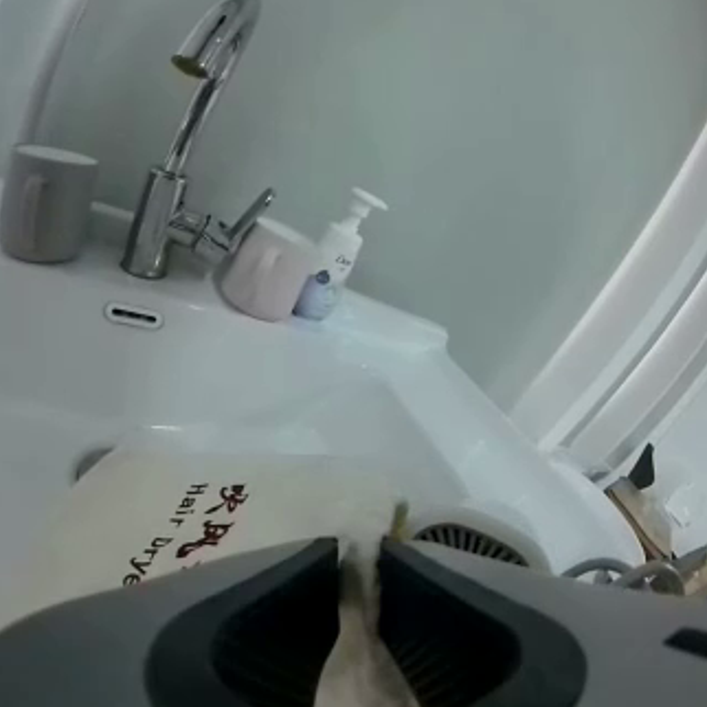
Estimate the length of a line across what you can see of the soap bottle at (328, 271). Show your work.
Actual size: about 16.6 cm
Endpoints: (305, 316), (369, 193)
Apparent size = sqrt((369 - 305)^2 + (316 - 193)^2) = 139 px
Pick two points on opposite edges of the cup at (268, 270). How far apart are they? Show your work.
Actual size: about 7.6 cm
Endpoints: (237, 254), (301, 288)
Apparent size = sqrt((301 - 237)^2 + (288 - 254)^2) = 72 px
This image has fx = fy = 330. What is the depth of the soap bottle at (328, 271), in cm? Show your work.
Depth = focal length * actual size / apparent size = 330 * 16.6 / 139 = 39.4 cm
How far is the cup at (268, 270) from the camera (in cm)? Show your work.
Depth = focal length * actual size / apparent size = 330 * 7.6 / 72 = 34.8 cm
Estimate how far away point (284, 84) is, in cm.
38.3
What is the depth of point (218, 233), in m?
0.304
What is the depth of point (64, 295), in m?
0.237
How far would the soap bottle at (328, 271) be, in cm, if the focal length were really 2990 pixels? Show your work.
Depth = focal length * actual size / apparent size = 2990 * 16.6 / 139 = 357.1 cm
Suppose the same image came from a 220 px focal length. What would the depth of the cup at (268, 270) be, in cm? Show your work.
Depth = focal length * actual size / apparent size = 220 * 7.6 / 72 = 23.2 cm
